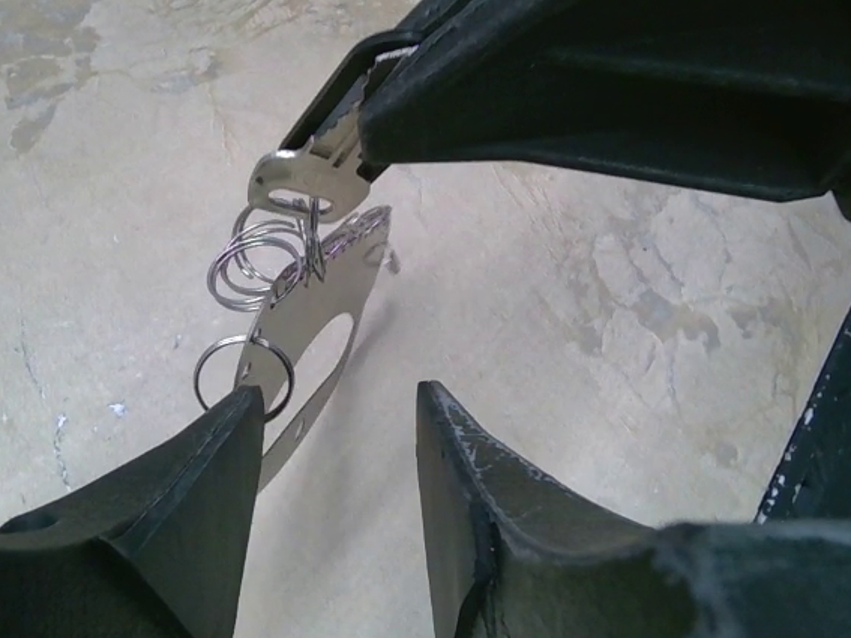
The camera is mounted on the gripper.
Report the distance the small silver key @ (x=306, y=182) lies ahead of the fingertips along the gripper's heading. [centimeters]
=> Approx. 2.4cm.
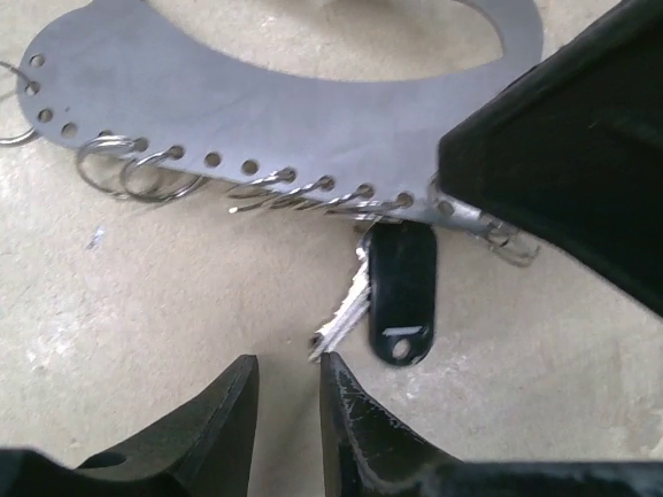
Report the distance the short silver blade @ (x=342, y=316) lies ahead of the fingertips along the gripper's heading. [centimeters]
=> Approx. 1.4cm.
